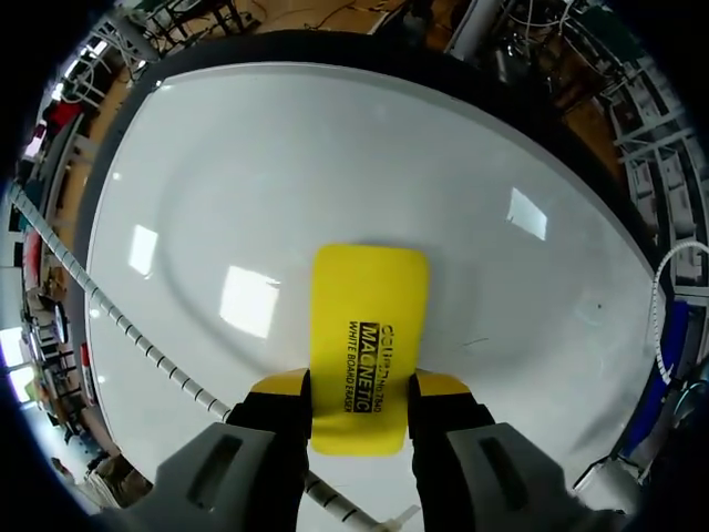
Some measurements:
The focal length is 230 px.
<question>Is there an eraser in this image? Return a boolean.</question>
<answer>true</answer>
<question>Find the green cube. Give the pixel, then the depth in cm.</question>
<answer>not in frame</answer>
<question>Locate the whiteboard and estimate the distance from the camera (cm).</question>
<answer>(334, 156), 12.6 cm</answer>
<question>For the log: distance between the point at (248, 263) and the point at (404, 249)?</question>
<answer>9.0 cm</answer>
